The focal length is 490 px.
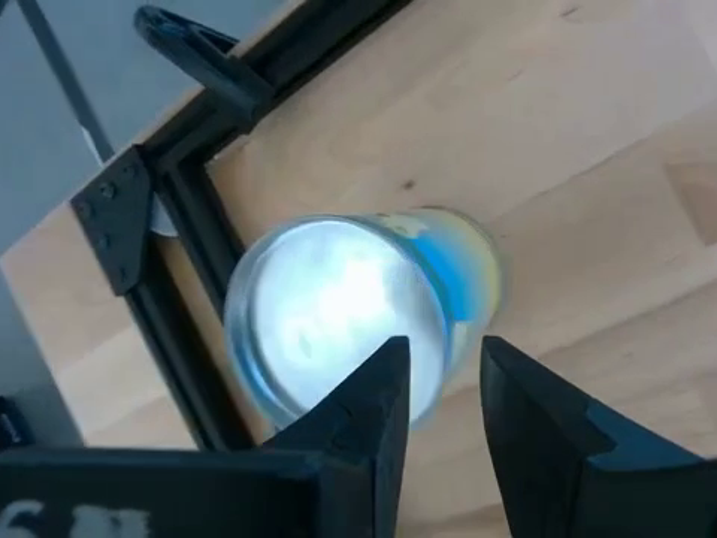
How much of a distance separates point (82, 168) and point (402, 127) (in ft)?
5.288

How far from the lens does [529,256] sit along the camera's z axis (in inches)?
7.93

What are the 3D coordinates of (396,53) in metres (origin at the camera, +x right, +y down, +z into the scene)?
(0.017, -0.096, 0.214)

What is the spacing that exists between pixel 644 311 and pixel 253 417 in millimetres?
203

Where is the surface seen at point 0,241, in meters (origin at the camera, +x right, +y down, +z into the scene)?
(-1.250, -0.096, 1.791)

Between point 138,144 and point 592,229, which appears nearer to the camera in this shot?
point 592,229

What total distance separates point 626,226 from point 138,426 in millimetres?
302

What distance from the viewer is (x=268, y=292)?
0.469 ft

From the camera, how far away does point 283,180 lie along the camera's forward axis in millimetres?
247

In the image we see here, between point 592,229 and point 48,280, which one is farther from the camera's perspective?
point 48,280

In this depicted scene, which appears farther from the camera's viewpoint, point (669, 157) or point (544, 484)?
point (669, 157)

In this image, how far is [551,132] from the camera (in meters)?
0.191

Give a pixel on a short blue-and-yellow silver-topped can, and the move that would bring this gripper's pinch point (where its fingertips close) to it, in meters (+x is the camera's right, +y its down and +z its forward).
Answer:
(351, 320), offset (-0.021, -0.006, 0.026)

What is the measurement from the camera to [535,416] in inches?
2.73

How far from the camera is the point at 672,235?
17.7 centimetres

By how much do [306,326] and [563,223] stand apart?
0.388 feet

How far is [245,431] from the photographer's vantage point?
271mm

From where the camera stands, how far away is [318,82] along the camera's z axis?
0.232m
